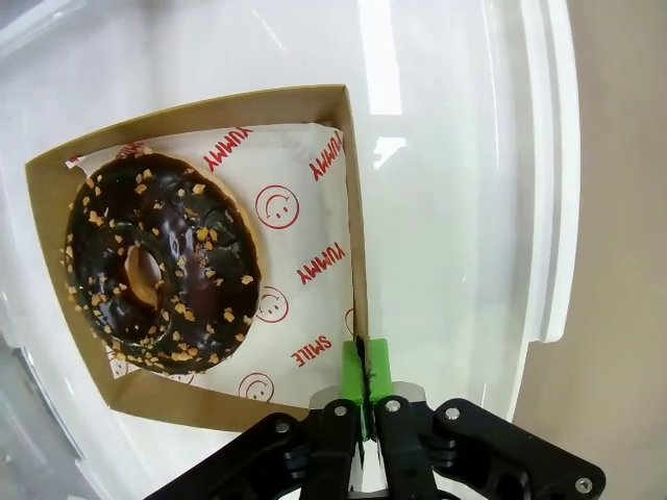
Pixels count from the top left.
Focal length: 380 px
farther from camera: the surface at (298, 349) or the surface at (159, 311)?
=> The surface at (298, 349)
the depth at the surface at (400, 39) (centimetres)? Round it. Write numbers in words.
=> Twelve centimetres
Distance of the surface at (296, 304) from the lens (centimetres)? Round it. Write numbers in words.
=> Sixteen centimetres
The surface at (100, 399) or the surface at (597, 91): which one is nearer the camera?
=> The surface at (597, 91)
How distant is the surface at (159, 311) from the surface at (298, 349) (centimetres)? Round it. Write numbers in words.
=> Seven centimetres
